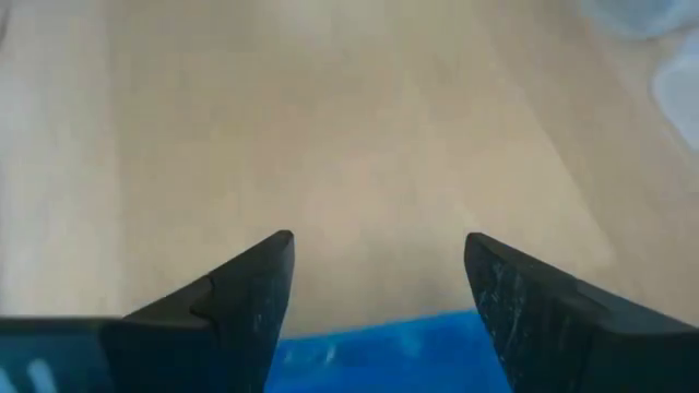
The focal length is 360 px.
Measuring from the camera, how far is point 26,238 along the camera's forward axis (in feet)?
0.451

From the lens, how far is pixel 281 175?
0.148 metres

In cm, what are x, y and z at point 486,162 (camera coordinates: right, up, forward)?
(6.0, 1.4, 15.0)

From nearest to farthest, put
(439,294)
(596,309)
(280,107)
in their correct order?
(596,309) → (439,294) → (280,107)

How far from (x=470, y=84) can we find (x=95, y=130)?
0.565ft

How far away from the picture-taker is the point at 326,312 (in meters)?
0.128

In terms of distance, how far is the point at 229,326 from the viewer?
65 millimetres

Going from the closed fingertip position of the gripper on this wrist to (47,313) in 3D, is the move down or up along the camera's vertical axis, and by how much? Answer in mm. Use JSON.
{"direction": "down", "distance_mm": 25}

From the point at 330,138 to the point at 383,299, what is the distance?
71mm

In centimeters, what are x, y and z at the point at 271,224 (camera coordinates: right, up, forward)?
(-3.0, -1.2, 14.0)

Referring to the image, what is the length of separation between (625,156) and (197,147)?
186 mm

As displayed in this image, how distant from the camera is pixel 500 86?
16.4cm

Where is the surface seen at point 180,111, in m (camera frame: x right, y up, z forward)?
(-0.076, 0.038, 0.159)

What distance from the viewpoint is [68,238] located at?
5.41 inches

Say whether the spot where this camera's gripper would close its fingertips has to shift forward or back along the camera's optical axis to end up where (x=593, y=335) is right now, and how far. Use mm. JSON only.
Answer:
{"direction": "back", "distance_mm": 51}

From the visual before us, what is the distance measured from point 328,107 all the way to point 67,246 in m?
0.120

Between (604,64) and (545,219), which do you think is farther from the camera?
(604,64)

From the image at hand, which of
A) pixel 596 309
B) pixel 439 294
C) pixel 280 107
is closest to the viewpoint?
pixel 596 309

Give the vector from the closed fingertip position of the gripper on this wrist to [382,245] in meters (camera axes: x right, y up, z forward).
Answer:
(0.003, -0.001, 0.028)

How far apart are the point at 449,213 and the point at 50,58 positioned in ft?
0.666

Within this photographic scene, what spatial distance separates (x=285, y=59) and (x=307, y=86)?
2.0 centimetres

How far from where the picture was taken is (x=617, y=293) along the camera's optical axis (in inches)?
5.14

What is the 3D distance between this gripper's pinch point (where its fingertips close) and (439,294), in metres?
0.037

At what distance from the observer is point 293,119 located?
158 mm

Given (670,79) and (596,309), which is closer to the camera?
(596,309)

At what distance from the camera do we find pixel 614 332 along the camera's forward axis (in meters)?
0.054
